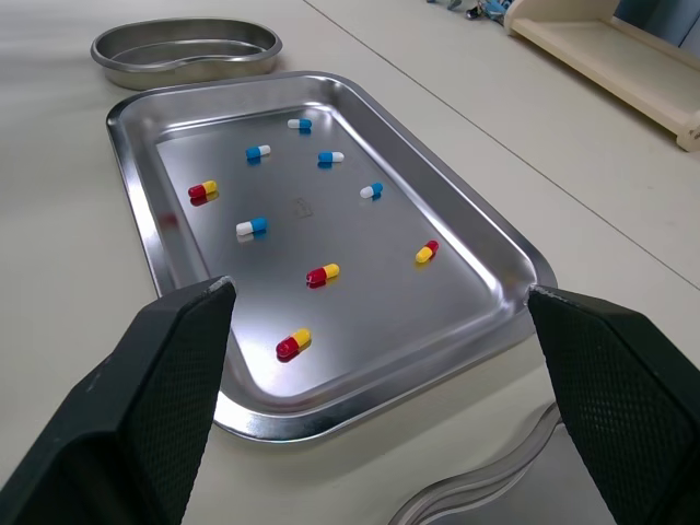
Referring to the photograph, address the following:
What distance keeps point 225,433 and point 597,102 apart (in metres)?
0.51

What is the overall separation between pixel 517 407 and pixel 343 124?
27.2cm

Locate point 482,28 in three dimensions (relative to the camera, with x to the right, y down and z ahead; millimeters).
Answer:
(189, -334, 595)

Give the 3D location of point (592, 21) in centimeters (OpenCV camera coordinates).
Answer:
(35.9, -36.0, 61.9)

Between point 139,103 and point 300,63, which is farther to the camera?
point 300,63

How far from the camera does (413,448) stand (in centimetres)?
18.9

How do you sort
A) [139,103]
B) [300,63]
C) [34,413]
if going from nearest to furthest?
[34,413], [139,103], [300,63]

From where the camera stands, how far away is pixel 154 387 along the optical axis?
6.1 centimetres

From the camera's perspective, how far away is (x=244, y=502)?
0.17 m

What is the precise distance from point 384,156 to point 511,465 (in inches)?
9.69

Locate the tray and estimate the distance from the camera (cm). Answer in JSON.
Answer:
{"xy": [459, 272], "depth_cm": 27.0}

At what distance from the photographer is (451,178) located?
0.981 ft

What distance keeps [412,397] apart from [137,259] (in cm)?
17.6

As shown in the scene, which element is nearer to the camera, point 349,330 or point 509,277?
point 349,330

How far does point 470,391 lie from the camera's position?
21.2 cm

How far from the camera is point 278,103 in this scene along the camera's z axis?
14.92 inches

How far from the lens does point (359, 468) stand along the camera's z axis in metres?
0.18

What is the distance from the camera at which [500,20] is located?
1.996ft
